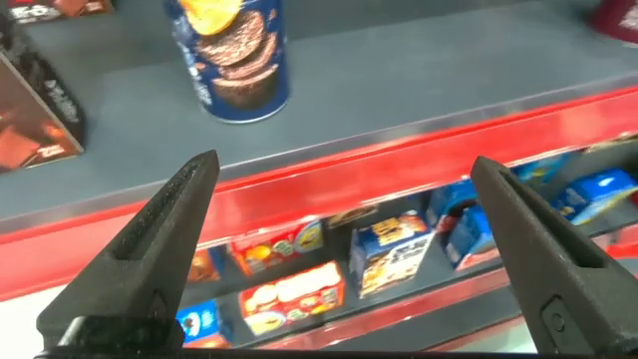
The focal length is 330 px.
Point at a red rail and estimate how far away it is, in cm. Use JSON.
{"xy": [558, 125], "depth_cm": 24.7}
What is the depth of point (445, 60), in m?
0.272
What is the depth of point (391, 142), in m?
0.221
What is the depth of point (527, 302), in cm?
9.2
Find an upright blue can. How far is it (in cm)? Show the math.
Location: (234, 60)
Opposite edges: (185, 63), (286, 56)
Apparent size = √((286 - 185)² + (63 - 56)²) = 101 px
Actual size ≈ 6.2 cm
Depth = focal length · actual size / apparent size = 330 · 6.2 / 101 = 20.3 cm
